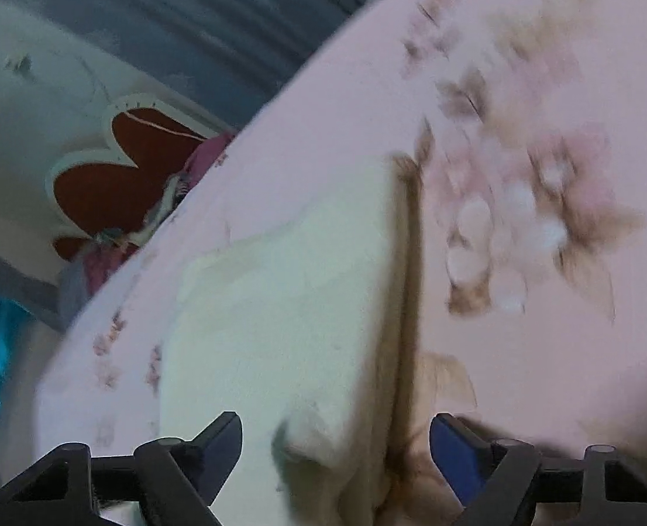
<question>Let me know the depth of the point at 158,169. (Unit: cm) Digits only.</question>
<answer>187.4</answer>
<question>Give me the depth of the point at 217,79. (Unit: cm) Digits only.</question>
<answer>150.7</answer>
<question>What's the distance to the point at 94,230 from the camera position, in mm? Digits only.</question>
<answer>2174</answer>
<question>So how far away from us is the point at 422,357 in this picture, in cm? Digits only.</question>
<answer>17.9</answer>
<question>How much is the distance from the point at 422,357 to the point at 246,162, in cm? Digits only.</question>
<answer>33.7</answer>
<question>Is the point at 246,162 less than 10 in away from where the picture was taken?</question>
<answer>no</answer>
